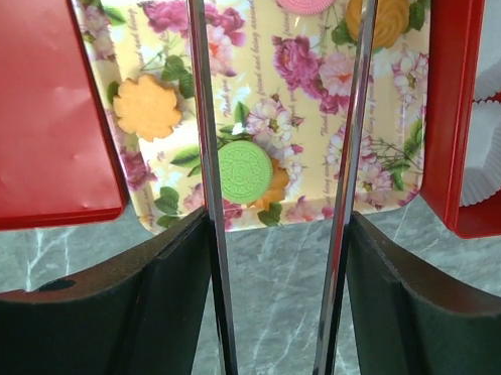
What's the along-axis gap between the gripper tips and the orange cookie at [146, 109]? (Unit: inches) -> 4.3 in
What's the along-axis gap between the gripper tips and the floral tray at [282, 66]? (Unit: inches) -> 5.5 in
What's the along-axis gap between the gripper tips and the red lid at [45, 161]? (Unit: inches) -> 3.9 in
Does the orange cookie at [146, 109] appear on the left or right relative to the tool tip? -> left
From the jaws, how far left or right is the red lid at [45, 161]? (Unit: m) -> left 0.174 m
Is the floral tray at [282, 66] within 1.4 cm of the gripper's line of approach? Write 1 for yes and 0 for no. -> 0
